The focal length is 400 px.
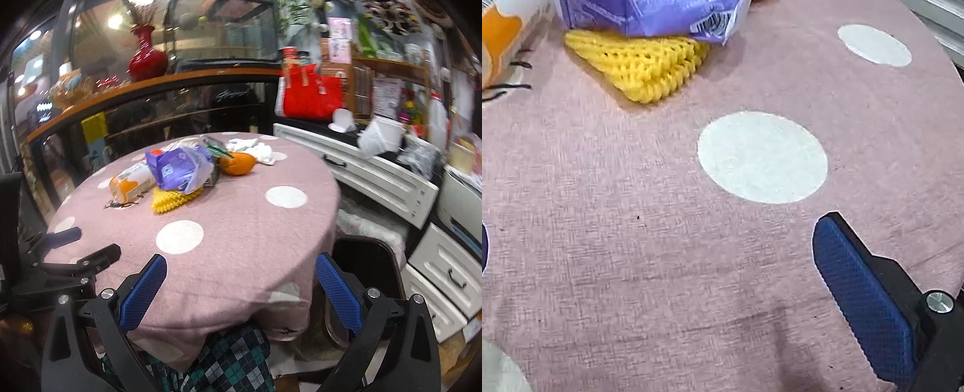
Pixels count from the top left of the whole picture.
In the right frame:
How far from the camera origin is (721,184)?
0.198 m

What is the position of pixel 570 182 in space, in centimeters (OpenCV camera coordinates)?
(-7.2, -0.5, 18.2)

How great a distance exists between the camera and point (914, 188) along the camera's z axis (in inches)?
8.43

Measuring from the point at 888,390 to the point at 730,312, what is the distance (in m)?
0.076

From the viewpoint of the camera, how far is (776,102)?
245mm

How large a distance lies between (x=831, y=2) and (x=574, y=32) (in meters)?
0.261

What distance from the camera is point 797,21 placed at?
32.6 cm

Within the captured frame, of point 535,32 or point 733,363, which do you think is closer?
point 733,363

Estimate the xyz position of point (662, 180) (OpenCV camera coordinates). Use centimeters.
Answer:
(-2.9, -0.8, 19.4)

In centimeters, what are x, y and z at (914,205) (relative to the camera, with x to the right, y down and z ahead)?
(10.6, 1.0, 20.5)

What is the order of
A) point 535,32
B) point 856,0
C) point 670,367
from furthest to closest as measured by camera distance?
1. point 856,0
2. point 535,32
3. point 670,367

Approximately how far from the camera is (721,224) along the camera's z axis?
0.182 meters

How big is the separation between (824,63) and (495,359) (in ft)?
0.903

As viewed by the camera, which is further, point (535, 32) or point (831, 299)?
point (535, 32)

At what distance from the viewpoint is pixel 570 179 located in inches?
7.23

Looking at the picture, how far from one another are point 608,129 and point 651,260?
8.3 cm

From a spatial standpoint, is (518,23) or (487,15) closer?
(487,15)

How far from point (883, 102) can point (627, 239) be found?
196 millimetres

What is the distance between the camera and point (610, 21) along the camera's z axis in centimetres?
22.1

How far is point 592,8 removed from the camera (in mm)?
220

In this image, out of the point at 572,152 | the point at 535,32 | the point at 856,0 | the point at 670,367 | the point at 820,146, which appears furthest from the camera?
the point at 856,0

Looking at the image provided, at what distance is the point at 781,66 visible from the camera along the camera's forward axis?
27.3 centimetres

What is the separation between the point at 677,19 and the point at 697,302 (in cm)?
16.1
